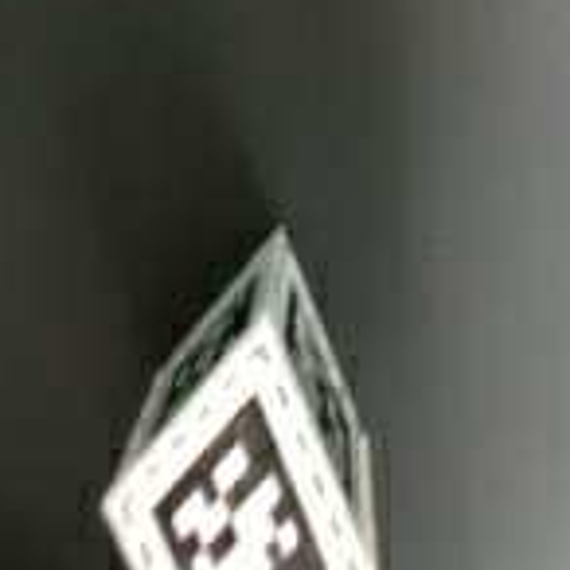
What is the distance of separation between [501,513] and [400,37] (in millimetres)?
57

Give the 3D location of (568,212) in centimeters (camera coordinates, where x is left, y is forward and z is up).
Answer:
(-5.2, 11.3, 0.7)

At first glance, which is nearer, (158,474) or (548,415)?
(158,474)

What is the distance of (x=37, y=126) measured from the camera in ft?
0.38

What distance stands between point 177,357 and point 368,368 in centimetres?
3.7

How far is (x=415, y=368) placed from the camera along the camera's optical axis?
119 millimetres

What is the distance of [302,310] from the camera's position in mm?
111

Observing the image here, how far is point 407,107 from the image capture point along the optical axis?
112mm

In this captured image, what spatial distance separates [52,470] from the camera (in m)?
0.13

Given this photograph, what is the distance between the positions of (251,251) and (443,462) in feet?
0.15

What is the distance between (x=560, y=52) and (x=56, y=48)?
0.295ft

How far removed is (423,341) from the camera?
118mm

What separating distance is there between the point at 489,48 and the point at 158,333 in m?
0.07

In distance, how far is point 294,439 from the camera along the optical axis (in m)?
0.09

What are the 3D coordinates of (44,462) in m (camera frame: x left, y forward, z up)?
(0.049, 0.126, -0.020)

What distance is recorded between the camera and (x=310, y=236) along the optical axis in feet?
0.38

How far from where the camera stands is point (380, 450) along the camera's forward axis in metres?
0.12

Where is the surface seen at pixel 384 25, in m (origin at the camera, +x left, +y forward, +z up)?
(-0.018, 0.110, 0.026)

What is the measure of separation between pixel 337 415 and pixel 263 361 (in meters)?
0.03

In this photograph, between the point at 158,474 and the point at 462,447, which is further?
the point at 462,447

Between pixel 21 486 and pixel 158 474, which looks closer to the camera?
pixel 158 474
